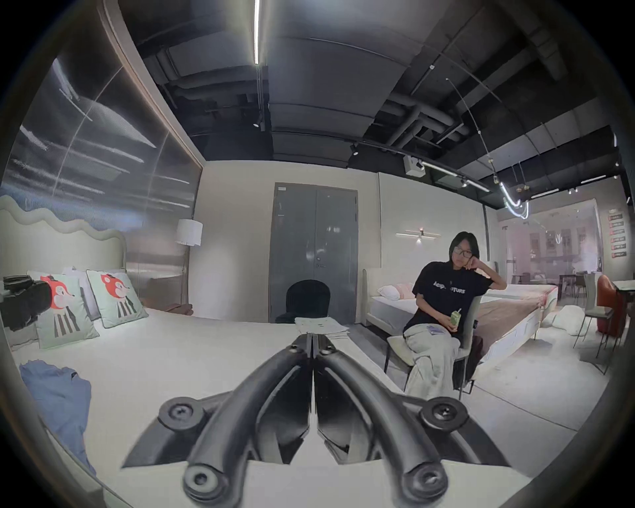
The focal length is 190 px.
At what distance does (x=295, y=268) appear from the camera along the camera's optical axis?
9.745 ft

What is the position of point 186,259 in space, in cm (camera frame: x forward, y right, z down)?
(256.1, -211.0, 6.9)

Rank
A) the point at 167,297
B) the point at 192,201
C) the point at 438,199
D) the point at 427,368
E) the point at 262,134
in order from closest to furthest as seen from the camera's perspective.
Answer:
the point at 427,368, the point at 167,297, the point at 192,201, the point at 262,134, the point at 438,199

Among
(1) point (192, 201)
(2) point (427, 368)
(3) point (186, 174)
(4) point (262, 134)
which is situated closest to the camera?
(2) point (427, 368)

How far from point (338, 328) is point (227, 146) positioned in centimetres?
360.8

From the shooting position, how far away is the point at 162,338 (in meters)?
0.717

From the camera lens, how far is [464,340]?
2.811 ft

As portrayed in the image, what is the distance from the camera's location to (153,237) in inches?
66.38

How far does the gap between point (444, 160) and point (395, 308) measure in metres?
3.599

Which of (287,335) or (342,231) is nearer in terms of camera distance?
(287,335)

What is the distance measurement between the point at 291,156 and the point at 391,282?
273.3 cm

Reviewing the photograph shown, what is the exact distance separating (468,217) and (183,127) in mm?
6975

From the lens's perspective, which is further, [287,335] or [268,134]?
[268,134]

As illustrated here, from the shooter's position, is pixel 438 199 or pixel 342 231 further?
pixel 438 199

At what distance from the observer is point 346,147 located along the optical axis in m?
2.627

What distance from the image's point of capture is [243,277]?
2.788 metres

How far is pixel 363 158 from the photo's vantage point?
132.08 inches

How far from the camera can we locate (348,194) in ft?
10.522

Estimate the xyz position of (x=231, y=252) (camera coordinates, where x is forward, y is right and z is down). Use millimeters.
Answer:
(2787, -1363, -48)

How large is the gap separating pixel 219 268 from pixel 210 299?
53.1 centimetres

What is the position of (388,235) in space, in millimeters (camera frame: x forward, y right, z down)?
(3262, 1294, -356)

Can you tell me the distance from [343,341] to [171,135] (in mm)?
3012

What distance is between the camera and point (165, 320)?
3.221ft
